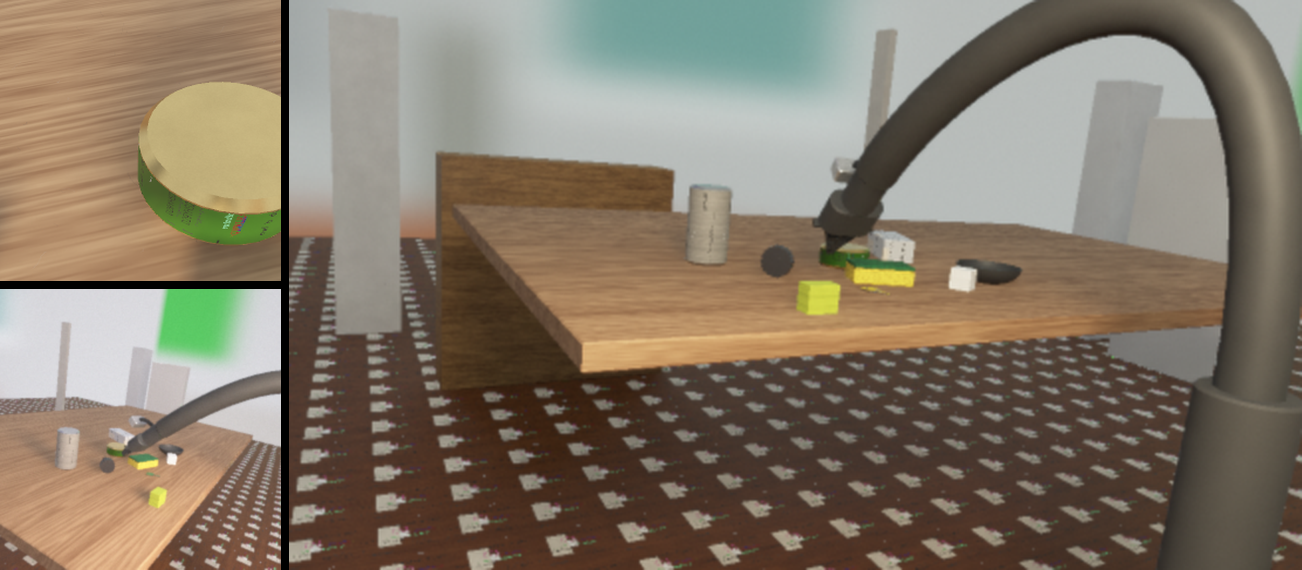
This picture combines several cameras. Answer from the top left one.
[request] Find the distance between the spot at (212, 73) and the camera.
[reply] 266 mm
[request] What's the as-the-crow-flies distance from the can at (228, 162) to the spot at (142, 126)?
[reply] 45 mm
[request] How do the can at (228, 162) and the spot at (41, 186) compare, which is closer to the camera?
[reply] the can at (228, 162)
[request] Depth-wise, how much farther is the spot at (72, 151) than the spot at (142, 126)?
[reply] 32 mm
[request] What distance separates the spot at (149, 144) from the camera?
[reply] 167 mm
